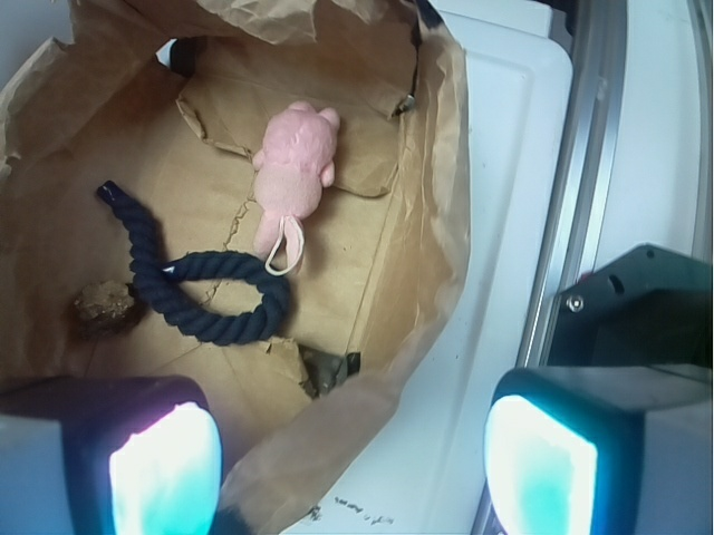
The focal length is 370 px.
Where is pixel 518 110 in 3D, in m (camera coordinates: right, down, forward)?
(0.114, -0.104, 0.228)

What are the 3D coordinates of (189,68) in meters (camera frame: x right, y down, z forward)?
(-0.099, -0.134, 0.232)

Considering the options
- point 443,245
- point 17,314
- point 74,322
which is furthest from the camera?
point 74,322

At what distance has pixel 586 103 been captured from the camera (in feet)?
0.73

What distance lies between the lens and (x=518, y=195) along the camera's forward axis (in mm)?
221

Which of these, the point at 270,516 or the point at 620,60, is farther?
the point at 620,60

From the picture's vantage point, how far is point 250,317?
202 millimetres

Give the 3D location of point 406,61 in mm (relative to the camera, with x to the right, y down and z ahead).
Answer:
(32, -103, 176)

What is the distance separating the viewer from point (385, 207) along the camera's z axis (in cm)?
22.8

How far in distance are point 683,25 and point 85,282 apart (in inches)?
18.66

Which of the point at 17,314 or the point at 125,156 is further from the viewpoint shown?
the point at 125,156

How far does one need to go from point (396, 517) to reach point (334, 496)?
0.125ft

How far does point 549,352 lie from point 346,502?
0.14 metres

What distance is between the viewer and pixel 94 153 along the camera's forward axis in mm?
216

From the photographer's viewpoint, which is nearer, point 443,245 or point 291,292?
point 443,245

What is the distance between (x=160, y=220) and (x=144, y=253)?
0.094 feet

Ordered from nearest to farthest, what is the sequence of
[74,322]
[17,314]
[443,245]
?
1. [443,245]
2. [17,314]
3. [74,322]

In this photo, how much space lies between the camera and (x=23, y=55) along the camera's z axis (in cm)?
16.8

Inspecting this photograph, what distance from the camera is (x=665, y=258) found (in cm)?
19.7

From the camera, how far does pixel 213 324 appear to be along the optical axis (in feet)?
0.66

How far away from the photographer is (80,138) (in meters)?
0.20

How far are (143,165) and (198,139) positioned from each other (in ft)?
0.13

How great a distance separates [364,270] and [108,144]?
178mm
